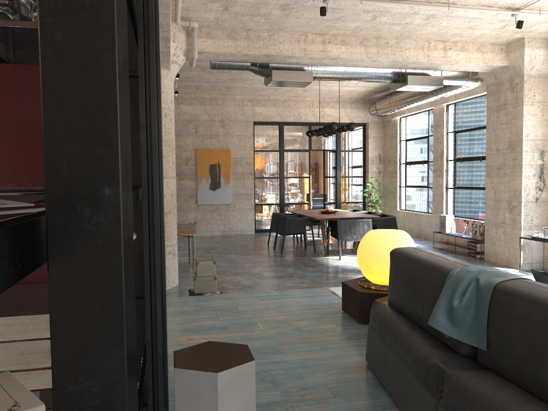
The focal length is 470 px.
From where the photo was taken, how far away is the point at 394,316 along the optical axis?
2.41 m

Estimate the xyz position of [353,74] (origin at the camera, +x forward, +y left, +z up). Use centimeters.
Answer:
(799, -134, 221)

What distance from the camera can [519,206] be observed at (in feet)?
25.3

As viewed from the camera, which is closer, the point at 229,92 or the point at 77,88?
the point at 77,88

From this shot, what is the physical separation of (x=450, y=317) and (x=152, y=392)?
1192 mm

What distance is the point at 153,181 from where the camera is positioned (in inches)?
46.7

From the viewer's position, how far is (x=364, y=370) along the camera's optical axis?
8.63 feet

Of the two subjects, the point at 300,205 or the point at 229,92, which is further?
the point at 300,205

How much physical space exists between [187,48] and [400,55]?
3.23 m

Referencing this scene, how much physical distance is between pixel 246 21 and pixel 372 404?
549 cm

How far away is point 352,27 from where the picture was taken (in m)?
6.76

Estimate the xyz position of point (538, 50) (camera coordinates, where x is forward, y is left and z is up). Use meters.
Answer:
(7.38, -4.11, 2.41)

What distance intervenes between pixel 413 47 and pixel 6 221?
25.8 feet

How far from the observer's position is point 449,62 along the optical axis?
24.6ft

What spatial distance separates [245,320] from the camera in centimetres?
359

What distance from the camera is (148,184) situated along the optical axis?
1241 mm

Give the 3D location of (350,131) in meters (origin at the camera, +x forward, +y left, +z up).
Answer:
(13.89, -2.23, 2.15)

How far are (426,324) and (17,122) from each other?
1.78 meters

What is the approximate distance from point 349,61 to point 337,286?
3441 millimetres

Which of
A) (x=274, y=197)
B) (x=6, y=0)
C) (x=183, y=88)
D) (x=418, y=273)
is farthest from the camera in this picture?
(x=274, y=197)

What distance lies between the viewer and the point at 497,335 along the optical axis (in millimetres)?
1630

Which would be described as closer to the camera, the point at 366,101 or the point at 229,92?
the point at 229,92

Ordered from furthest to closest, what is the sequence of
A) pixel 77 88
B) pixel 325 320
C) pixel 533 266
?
1. pixel 533 266
2. pixel 325 320
3. pixel 77 88
